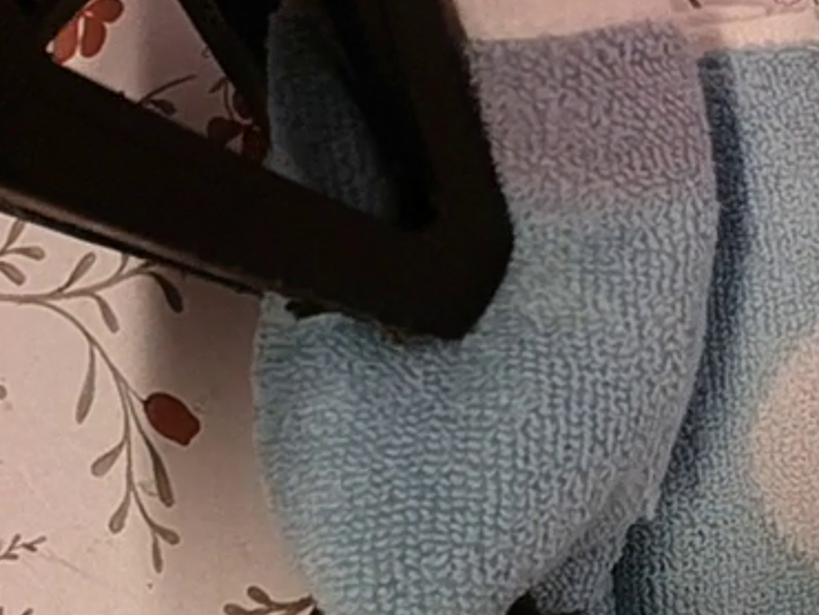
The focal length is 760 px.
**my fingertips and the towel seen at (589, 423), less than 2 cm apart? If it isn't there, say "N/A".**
no

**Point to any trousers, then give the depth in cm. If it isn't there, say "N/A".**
N/A

